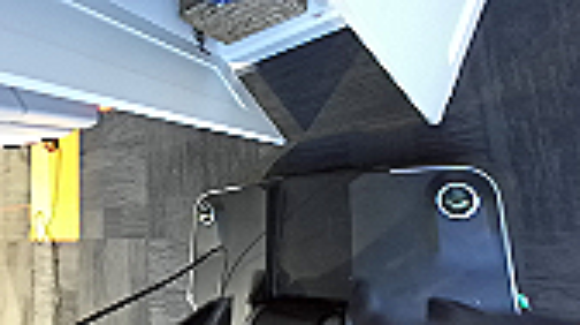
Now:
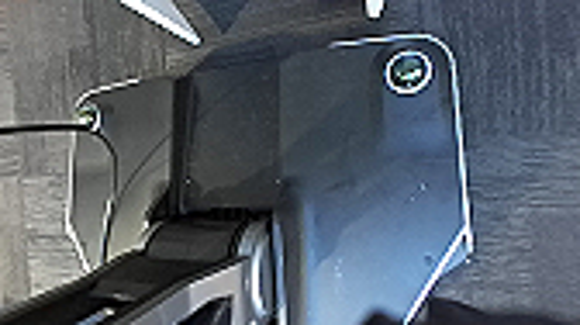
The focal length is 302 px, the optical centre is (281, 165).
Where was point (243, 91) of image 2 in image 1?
[321, 198]
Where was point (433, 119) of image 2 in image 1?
[483, 242]
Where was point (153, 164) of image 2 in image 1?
[252, 255]
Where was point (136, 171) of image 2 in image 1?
[239, 259]
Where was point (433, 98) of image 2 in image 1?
[481, 223]
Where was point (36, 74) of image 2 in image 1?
[161, 160]
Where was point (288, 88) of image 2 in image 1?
[357, 203]
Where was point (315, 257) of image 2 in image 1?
out of view
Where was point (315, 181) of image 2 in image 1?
[382, 285]
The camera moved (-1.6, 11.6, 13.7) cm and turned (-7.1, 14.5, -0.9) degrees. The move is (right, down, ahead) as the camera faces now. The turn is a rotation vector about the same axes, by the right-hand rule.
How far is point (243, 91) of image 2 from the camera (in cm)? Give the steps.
Match in image 1: (321, 198)
Lens distortion: small
Without the rotation = (321, 198) rotated by (7.1, -14.5, 0.9) degrees = (244, 160)
Parallax in y = 160 − 91 = 69 px
Pixels from centre = 160 − 165 = -5 px
Depth = (focal length × move down − pixels from centre × move ahead) ÷ parallax = (302 × 11.6 − (-5) × 13.7) ÷ 69 = (3503.2 − (-68.5)) ÷ 69 = 3571.7 ÷ 69 = 51.8 cm
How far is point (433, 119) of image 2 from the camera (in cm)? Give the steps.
Match in image 1: (483, 242)
Lens distortion: small
Without the rotation = (483, 242) rotated by (7.1, -14.5, 0.9) degrees = (383, 199)
Parallax in y = 199 − 119 = 80 px
Pixels from centre = 199 − 165 = 34 px
Depth = (focal length × move down − pixels from centre × move ahead) ÷ parallax = (302 × 11.6 − 34 × 13.7) ÷ 80 = (3503.2 − 465.8) ÷ 80 = 3037.4 ÷ 80 = 38.0 cm
